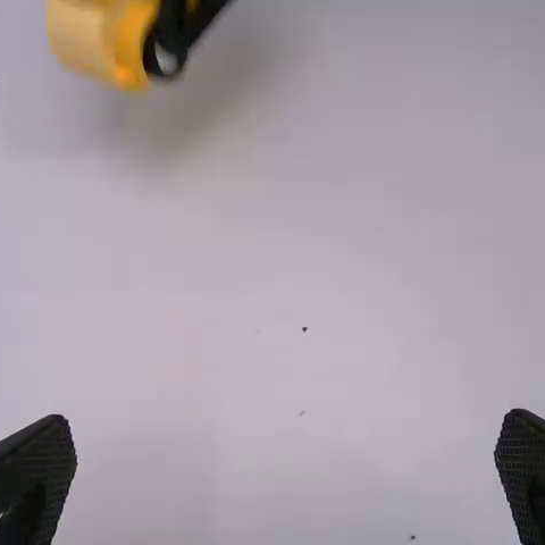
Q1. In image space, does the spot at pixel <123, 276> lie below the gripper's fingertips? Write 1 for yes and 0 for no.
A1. 0

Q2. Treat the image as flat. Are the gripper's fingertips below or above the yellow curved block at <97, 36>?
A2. below

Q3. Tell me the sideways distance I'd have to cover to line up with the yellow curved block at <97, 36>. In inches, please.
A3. 3.1 left

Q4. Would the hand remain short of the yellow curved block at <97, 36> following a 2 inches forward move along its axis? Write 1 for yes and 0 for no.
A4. 1

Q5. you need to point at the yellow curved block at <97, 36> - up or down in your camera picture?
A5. up

